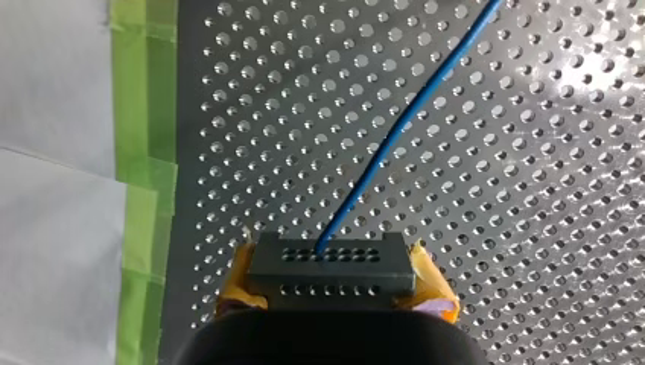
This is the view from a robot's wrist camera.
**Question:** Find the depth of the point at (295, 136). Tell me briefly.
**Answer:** Approximately 13.7 in.

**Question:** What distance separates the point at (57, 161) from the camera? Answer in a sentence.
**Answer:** Its depth is about 15.0 in.

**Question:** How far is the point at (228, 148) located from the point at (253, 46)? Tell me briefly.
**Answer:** Roughly 3.1 in in a straight line.

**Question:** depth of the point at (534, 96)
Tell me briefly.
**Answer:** Close to 12.4 in.

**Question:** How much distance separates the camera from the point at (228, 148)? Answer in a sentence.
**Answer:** It's about 14.0 in away.

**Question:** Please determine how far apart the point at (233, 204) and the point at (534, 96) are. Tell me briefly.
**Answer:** Around 9.3 in, point to point.

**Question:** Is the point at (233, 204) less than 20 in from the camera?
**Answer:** Yes

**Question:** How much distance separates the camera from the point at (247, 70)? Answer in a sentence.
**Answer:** The depth is 13.2 in.

